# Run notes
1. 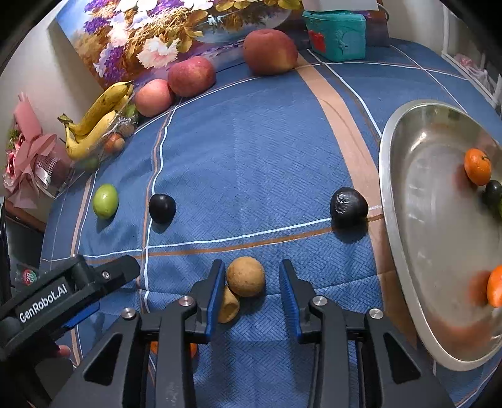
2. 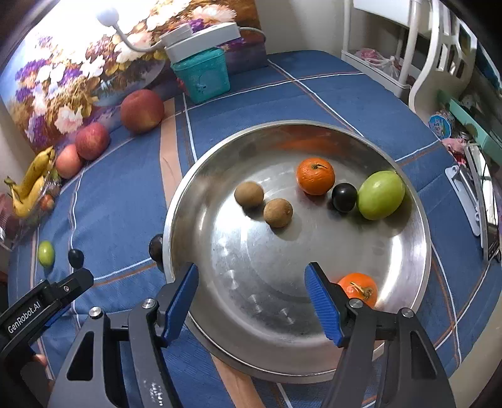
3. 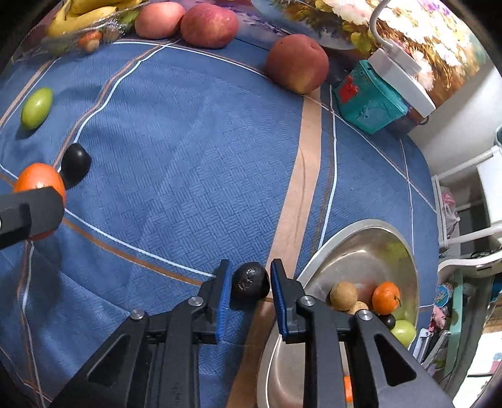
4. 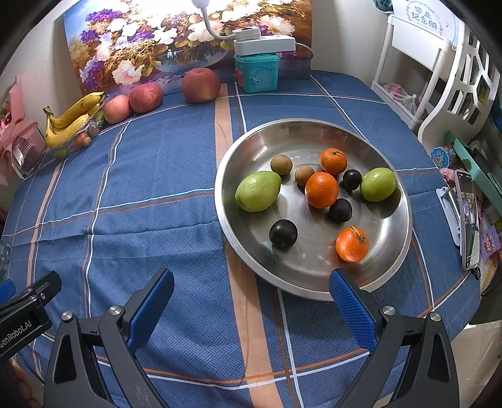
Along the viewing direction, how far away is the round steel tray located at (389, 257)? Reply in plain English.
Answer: Around 16.0 centimeters.
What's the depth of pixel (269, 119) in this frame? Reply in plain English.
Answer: 28.1 centimeters, roughly.
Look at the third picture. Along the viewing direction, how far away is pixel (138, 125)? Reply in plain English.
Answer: Maybe 12.7 centimeters.
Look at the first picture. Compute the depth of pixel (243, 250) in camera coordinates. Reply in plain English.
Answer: Approximately 14.0 centimeters.
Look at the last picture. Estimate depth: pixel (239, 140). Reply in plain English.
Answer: 22.3 centimeters from the camera.
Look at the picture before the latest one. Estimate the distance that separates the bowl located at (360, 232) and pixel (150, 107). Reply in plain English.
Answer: My estimate is 21.1 centimeters.
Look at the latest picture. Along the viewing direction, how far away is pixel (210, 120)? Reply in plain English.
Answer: It's roughly 28.5 centimeters from the lens.
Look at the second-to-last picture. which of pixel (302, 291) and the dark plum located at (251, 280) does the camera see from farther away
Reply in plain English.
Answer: The farther one is the dark plum located at (251, 280).
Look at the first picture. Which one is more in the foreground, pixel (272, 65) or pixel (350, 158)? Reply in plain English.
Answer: I'd say pixel (350, 158).
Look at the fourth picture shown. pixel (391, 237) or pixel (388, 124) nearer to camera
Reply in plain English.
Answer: It's pixel (391, 237).
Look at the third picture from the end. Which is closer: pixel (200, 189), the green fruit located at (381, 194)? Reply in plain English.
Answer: The green fruit located at (381, 194).
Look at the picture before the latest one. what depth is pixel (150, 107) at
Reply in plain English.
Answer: I'd estimate 13.3 centimeters.
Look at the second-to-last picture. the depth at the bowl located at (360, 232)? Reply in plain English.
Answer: About 14.0 centimeters.
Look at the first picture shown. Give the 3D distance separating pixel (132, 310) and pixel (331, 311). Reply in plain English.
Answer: Somewhere around 8.5 centimeters.
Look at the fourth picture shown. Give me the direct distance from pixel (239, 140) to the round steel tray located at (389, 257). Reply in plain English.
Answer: Best guess: 22.0 centimeters.
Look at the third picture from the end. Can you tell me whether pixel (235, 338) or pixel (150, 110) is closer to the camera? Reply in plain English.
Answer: Pixel (235, 338), by the look of it.
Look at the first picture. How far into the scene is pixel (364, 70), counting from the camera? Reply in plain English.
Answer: Roughly 17.0 centimeters from the viewpoint.
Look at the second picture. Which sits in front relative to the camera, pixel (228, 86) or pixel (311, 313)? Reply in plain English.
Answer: Pixel (311, 313) is closer to the camera.
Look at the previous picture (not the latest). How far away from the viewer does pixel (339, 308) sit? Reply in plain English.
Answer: 14.0 centimeters, roughly.
